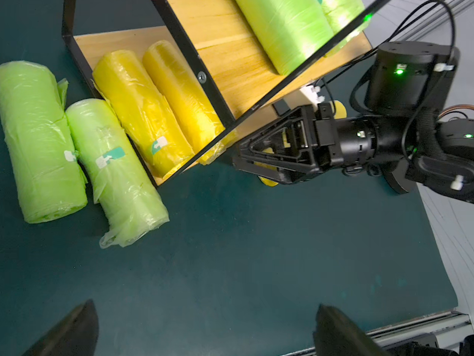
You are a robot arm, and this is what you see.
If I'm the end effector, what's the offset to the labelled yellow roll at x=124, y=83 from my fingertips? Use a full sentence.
The TCP reaches the labelled yellow roll at x=124, y=83 after a tool-frame translation of 8.5cm left, 4.9cm up and 21.3cm forward.
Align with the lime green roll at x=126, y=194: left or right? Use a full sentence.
To bring the tool in line with the lime green roll at x=126, y=194, nudge it left.
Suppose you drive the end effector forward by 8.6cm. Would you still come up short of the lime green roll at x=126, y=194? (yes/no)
Yes
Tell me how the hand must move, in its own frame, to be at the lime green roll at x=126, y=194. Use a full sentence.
In the tool frame, the offset from the fingertips to the lime green roll at x=126, y=194 is 7.7cm left, 3.6cm down and 14.7cm forward.
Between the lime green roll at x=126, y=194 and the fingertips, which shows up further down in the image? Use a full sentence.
In the image, the fingertips appear further down.
